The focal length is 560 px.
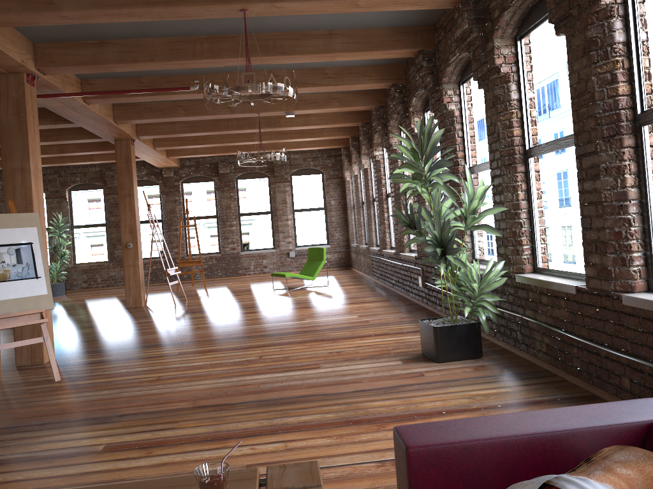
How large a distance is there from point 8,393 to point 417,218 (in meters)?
3.84

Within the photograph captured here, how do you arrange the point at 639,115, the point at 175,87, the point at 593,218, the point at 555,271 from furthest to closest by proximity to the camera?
the point at 175,87
the point at 555,271
the point at 593,218
the point at 639,115

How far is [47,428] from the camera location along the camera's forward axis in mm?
3821

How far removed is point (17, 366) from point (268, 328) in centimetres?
277

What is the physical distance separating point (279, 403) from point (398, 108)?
4.99 meters

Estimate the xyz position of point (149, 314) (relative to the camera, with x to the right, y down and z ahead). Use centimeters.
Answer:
(-290, 157, 925)

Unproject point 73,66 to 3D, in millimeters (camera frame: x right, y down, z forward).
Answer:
(-2699, -1620, 6015)

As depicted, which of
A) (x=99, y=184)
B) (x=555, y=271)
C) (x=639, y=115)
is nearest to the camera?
(x=639, y=115)

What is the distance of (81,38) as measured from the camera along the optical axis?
234 inches

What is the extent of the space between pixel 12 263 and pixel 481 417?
4.79 meters

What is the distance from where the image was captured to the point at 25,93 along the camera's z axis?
5954 millimetres

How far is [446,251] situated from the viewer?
4.67 metres

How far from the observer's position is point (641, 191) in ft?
10.9

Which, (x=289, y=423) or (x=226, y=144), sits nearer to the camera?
(x=289, y=423)

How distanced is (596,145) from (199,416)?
3109 millimetres

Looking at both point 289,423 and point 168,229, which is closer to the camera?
point 289,423

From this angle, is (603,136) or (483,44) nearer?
(603,136)

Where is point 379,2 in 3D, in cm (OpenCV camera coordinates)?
(46, -188, 490)

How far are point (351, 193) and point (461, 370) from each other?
10.8 m

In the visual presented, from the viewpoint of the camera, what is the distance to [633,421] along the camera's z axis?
63.6 inches

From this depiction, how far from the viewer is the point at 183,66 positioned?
6.31m

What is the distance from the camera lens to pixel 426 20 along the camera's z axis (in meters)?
6.21

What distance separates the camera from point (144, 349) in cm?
628
